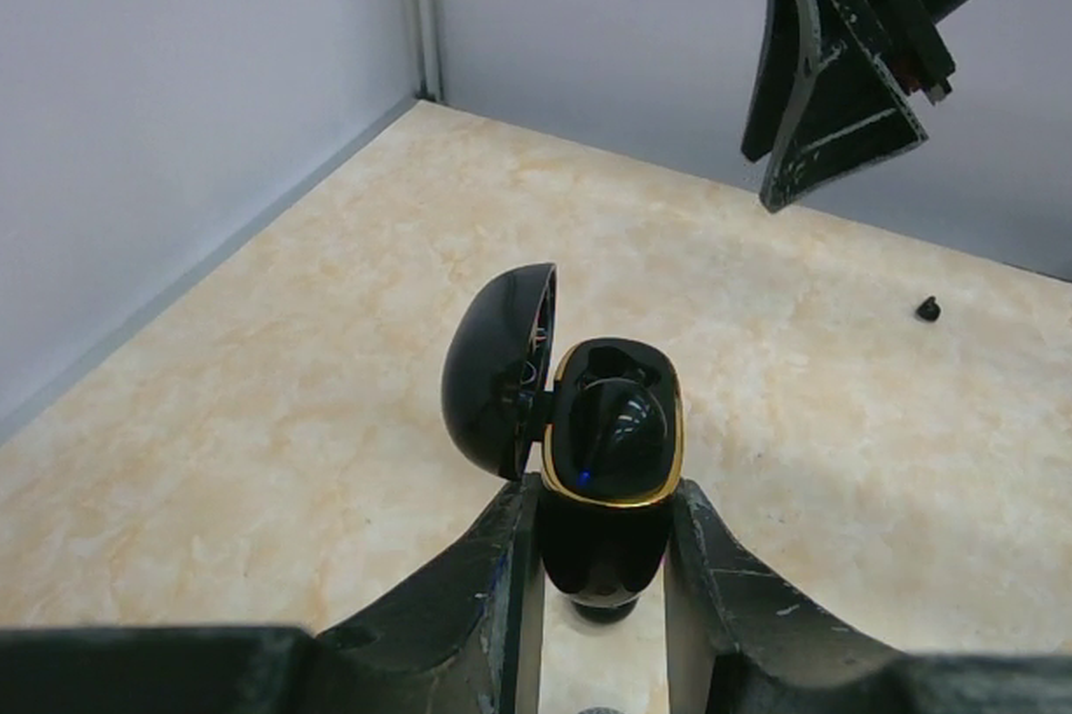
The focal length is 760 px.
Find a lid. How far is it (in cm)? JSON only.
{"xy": [494, 374], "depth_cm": 11.4}
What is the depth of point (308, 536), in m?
0.46
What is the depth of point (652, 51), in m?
0.74
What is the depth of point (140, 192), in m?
0.56
